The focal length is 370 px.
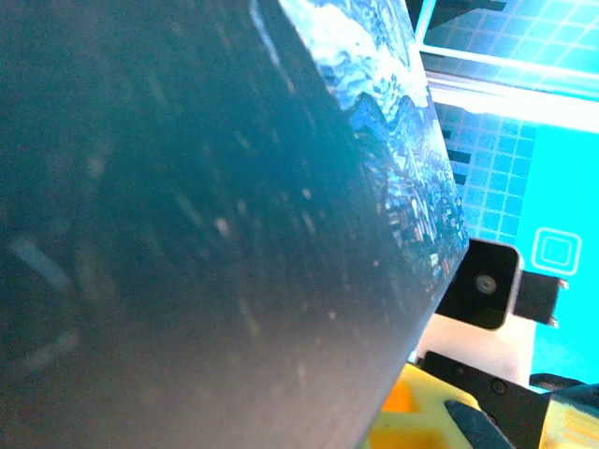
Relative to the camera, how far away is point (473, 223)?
66.7cm

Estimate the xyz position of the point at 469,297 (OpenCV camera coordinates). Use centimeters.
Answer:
(8.3, 3.6, 17.6)

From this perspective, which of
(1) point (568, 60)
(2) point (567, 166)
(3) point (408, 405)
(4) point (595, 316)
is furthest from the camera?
(2) point (567, 166)

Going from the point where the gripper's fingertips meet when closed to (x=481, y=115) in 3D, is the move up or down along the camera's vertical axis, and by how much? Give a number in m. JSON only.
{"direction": "up", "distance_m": 0.244}

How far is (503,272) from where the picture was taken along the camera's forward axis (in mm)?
171

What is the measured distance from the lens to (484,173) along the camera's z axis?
680 millimetres

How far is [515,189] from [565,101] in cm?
17.9

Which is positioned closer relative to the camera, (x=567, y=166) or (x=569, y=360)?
(x=569, y=360)

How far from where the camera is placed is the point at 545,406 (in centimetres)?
14.3

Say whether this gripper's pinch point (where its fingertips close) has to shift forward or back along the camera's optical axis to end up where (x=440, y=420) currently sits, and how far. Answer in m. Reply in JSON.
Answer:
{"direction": "back", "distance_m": 0.037}

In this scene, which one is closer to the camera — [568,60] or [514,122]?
[568,60]

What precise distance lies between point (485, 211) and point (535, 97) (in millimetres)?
228

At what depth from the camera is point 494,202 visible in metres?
0.669

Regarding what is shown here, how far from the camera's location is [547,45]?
0.559 metres

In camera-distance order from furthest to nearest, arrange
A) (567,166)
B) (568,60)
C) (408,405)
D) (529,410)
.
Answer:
(567,166), (568,60), (529,410), (408,405)

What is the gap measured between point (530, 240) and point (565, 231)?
0.063 m

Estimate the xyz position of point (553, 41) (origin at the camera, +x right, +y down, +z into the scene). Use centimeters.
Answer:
(38.8, -27.8, 55.0)

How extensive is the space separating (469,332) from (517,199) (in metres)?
0.593

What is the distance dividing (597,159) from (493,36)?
30.6 cm

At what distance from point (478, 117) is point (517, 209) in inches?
7.47

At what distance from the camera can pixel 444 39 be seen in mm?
607

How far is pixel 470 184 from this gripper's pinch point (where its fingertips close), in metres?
0.677

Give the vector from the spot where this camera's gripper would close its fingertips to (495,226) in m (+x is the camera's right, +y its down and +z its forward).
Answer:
(0.357, -0.029, 0.568)

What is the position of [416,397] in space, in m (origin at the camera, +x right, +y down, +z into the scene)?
(0.020, 0.030, 0.063)

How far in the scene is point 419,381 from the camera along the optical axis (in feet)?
0.222

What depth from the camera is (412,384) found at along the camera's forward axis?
0.067m
